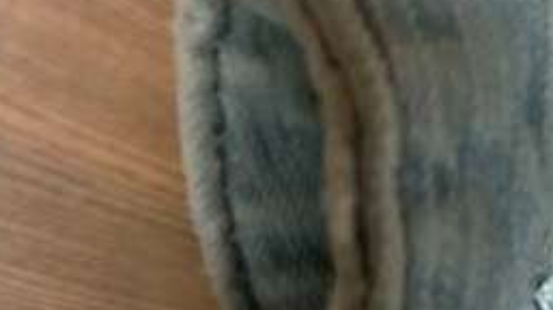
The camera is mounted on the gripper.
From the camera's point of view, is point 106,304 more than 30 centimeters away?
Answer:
no
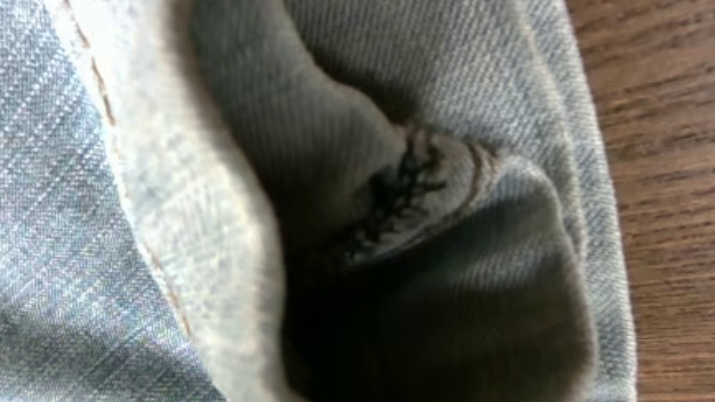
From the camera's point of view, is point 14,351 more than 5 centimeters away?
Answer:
yes
